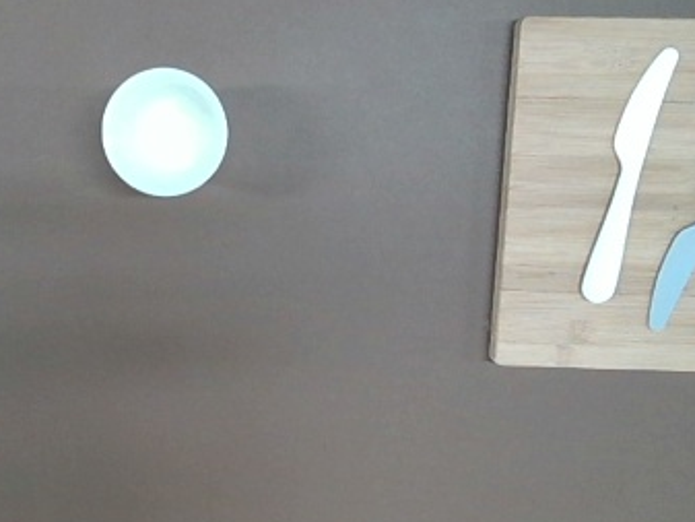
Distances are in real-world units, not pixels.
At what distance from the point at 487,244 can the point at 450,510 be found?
7.98 inches

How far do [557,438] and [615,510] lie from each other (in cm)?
7.3

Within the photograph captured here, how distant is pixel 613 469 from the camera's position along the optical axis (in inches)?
24.24

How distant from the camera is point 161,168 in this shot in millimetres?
506

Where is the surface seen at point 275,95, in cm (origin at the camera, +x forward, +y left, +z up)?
(55.5, 5.1, 11.4)

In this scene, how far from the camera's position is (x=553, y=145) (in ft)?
1.850

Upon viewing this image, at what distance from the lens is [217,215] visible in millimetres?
563

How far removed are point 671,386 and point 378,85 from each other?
304 mm

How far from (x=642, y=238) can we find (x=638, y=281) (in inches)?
1.19

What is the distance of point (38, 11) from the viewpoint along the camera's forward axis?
1.744 ft

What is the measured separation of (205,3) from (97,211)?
0.162 meters

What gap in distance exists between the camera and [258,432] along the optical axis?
1.931 feet

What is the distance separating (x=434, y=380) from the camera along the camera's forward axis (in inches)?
23.38

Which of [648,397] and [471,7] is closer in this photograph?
[471,7]

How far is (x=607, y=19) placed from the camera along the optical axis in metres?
0.555

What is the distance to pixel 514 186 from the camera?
1.856 ft

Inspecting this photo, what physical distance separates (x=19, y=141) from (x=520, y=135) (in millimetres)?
347

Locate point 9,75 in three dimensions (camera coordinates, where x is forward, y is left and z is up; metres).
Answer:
(0.536, 0.236, 0.130)

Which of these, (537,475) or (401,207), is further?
(537,475)

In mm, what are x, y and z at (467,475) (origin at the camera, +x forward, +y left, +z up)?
(607, -88, -161)

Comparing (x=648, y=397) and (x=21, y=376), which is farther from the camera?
(x=648, y=397)
